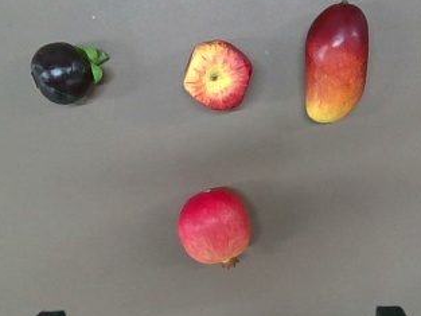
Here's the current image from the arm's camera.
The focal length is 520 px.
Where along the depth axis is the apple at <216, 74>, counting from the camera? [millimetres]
I'd estimate 506 millimetres.
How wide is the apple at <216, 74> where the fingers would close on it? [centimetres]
It's about 6.3 centimetres across.
